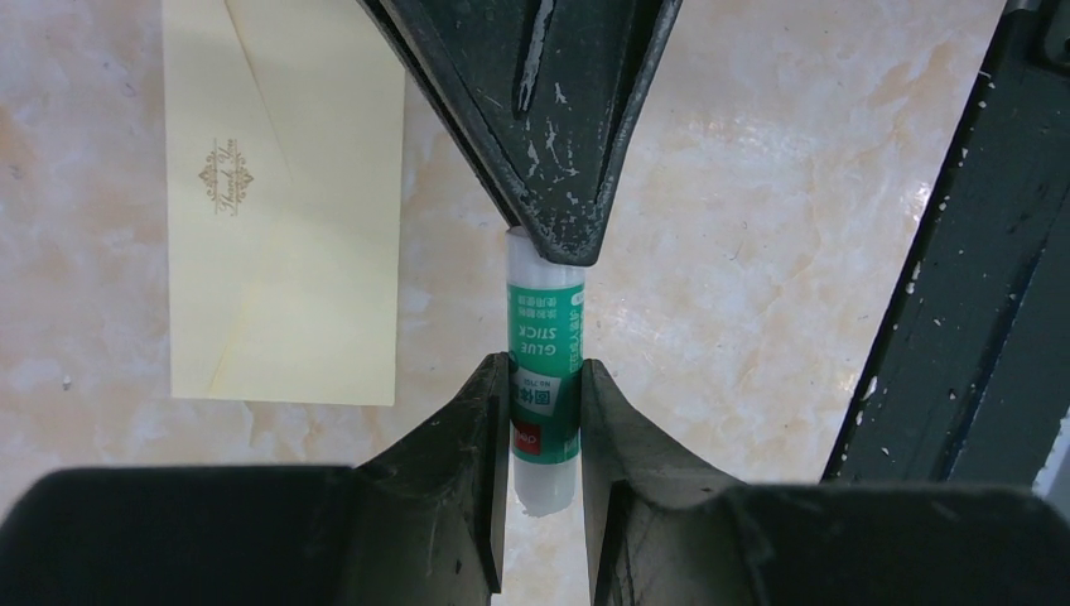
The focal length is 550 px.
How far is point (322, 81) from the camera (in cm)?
25.7
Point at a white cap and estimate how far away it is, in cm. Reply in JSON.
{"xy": [544, 480], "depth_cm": 14.4}
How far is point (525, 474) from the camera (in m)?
0.145
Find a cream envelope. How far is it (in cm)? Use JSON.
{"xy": [284, 76], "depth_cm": 25.5}
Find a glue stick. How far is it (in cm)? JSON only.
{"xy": [544, 283], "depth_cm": 12.7}
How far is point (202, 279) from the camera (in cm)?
26.6
